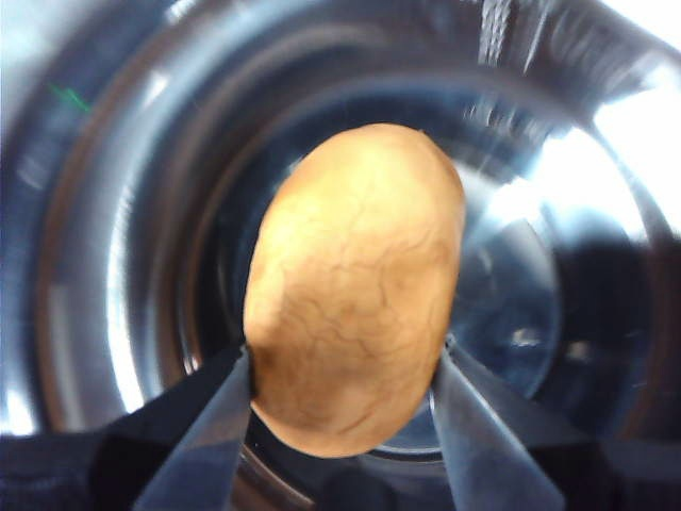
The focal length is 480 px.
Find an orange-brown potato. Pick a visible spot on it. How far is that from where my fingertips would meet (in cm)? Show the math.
Where the fingertips would meet: pixel (348, 346), depth ≈ 13.4 cm
Orange-brown potato: pixel (355, 289), depth ≈ 10.8 cm
Ahead = object depth − fingertip depth = 10.8 − 13.4 = -2.6 cm
Right of the fingertips ≈ 0.2 cm
Down from the fingertips ≈ -1.8 cm
Distance = √(ahead² + right² + down²) = √((-2.6)² + 0.2² + (-1.8)²) = 3.2 cm
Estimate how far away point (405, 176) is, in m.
0.111
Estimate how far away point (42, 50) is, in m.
0.158
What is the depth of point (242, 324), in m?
0.210
